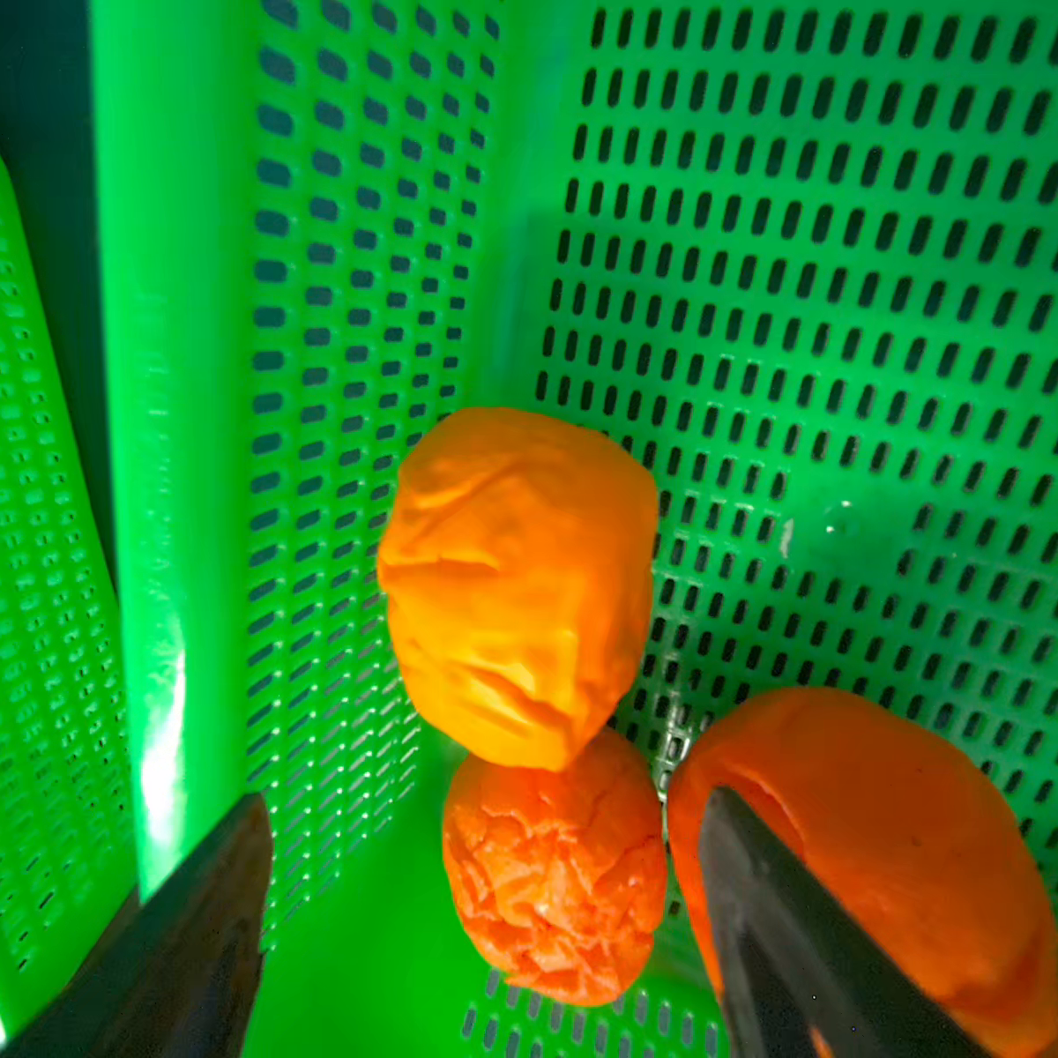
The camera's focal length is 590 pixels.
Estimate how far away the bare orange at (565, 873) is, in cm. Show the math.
Real size ≈ 5.5 cm
Endpoints: (453, 896), (665, 854)
Size in the image = √((665 - 453)² + (896 - 854)²) = 216 px
Depth = focal length × real size / size in the image = 590 × 5.5 / 216 = 15.0 cm
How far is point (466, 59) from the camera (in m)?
0.130
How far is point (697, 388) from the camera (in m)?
0.155
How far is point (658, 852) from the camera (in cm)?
14.6
